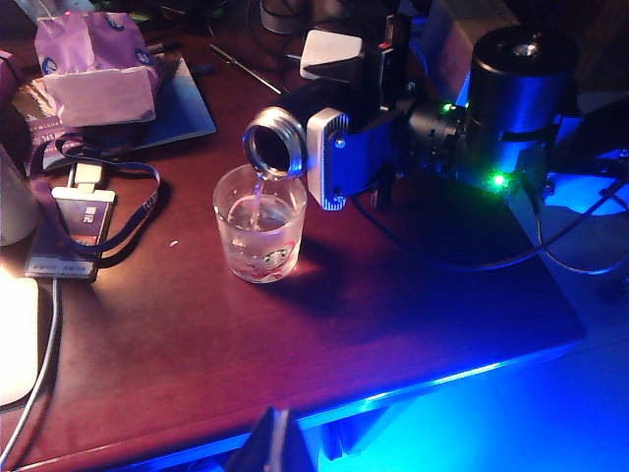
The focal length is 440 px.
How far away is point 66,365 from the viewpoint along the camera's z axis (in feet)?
1.228

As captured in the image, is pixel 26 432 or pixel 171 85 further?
pixel 171 85

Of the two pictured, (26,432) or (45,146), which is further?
(45,146)

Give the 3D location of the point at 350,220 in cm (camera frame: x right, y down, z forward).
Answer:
(3.0, -1.8, 48.7)

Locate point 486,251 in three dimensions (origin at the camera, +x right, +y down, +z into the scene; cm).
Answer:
(17.7, 1.5, 48.2)

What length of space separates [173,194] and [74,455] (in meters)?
0.257

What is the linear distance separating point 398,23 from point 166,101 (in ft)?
1.052

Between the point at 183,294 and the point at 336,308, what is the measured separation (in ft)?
0.476

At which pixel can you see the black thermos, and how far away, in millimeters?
(290, 133), 317 millimeters

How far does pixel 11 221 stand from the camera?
16.09 inches

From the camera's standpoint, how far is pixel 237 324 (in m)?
0.408

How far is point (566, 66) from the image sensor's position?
27.6 cm

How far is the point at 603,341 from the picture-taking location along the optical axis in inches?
52.29

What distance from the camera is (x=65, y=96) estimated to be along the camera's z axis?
44.6cm

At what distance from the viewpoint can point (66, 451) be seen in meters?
0.341

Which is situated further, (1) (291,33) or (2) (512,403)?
(2) (512,403)

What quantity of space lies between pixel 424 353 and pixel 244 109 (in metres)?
0.364

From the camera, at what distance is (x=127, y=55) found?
0.515 meters

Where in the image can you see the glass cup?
(260, 237)
